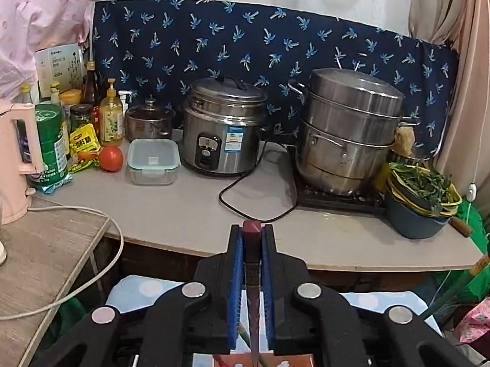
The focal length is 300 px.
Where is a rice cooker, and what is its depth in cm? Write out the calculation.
Location: (225, 132)
Endpoints: (183, 123), (260, 131)
Apparent size = sqrt((260 - 183)^2 + (131 - 123)^2) = 77 px
Physical size: about 22.6 cm
Depth = focal length * physical size / apparent size = 300 * 22.6 / 77 = 88.1 cm
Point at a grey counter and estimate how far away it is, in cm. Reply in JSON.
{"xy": [203, 223], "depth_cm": 67.9}
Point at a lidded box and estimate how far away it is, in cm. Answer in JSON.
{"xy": [153, 161], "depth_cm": 77.5}
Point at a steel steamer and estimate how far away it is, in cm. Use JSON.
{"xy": [348, 132], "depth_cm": 71.9}
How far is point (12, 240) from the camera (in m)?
0.436
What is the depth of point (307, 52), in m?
0.989
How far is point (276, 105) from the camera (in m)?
1.103
